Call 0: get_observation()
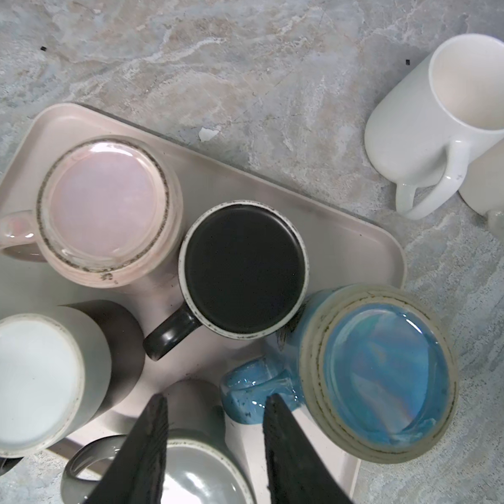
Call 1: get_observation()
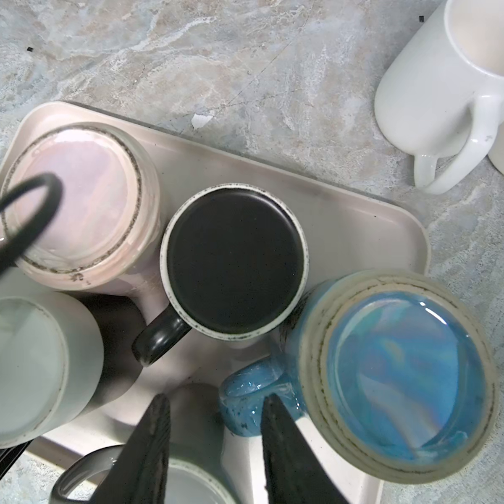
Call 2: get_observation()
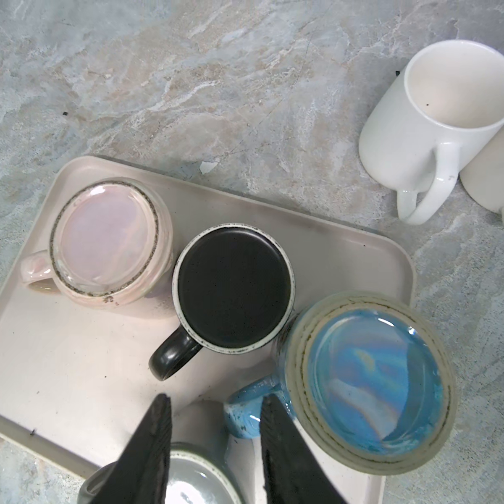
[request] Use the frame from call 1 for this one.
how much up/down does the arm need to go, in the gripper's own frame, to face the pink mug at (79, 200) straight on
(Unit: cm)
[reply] Moving 4.3 centimetres up aligns it.
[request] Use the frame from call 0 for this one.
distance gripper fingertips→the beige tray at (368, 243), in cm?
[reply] I estimate 25.0 centimetres.
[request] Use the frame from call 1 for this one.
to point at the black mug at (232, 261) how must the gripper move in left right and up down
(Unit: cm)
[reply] 1.1 centimetres to the right and 1.2 centimetres up to line up with the black mug at (232, 261).
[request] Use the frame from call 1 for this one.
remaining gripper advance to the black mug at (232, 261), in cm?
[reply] 7.5 centimetres from the fingertips.
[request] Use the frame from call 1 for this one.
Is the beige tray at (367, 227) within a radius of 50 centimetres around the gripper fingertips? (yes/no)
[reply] Yes.
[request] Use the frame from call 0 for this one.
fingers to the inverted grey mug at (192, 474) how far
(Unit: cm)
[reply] Estimated at 6.8 centimetres.
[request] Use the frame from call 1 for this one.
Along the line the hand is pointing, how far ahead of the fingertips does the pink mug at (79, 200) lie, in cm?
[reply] Roughly 7.9 centimetres.
